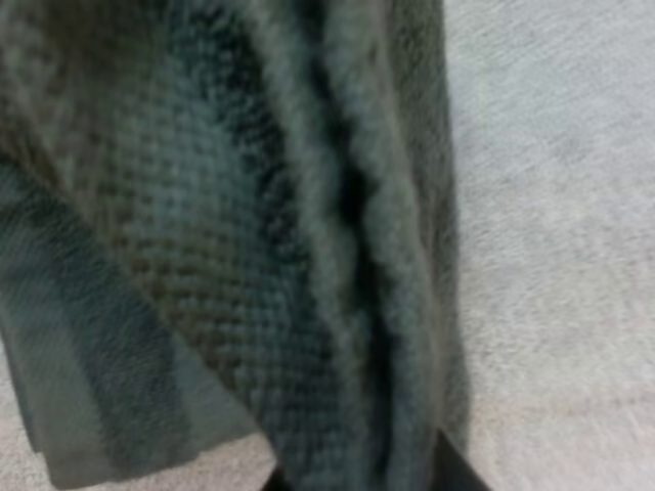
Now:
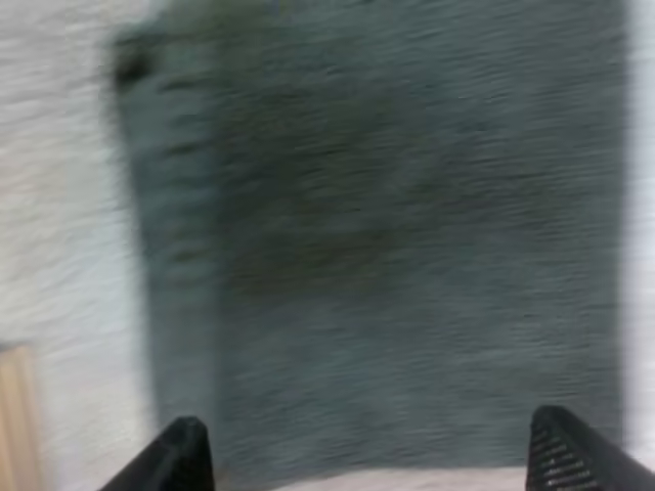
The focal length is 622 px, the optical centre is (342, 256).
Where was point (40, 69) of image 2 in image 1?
out of view
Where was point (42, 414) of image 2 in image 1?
out of view
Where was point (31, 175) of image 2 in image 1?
out of view
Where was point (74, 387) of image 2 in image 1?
out of view
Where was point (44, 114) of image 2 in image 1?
out of view
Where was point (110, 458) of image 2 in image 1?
out of view
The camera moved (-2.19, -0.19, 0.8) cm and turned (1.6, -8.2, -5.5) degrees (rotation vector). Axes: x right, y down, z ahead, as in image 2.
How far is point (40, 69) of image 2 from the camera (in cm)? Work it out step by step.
In image 1: out of view, so can't triangulate
Depth ≈ 19.5 cm
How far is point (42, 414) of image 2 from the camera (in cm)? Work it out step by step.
In image 1: out of view, so can't triangulate
Depth ≈ 23.2 cm
